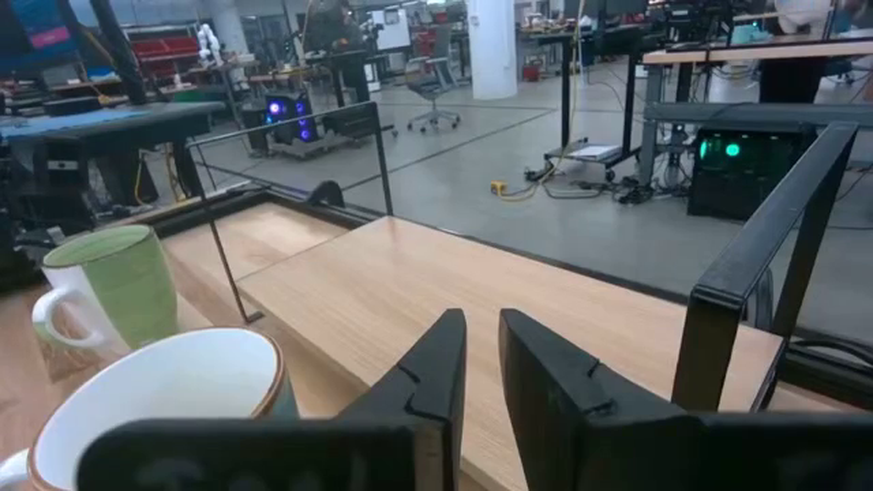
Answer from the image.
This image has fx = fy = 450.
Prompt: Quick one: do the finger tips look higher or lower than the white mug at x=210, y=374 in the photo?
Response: Higher.

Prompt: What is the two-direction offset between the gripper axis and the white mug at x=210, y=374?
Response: Left 11cm and down 6cm.

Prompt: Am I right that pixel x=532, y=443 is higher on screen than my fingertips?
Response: No.

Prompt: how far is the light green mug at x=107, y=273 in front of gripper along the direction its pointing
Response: 24cm.

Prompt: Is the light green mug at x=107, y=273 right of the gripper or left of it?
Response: Left.

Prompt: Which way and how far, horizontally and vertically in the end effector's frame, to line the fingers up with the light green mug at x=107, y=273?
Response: Left 29cm and down 9cm.

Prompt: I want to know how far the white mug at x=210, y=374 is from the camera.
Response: 19cm.

